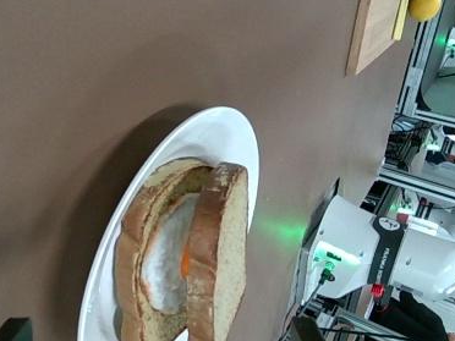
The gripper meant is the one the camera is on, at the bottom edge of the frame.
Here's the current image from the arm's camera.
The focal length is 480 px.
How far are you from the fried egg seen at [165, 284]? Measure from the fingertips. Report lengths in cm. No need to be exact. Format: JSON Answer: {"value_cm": 16}
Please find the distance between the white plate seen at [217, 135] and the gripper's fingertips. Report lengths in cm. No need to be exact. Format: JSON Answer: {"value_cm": 21}
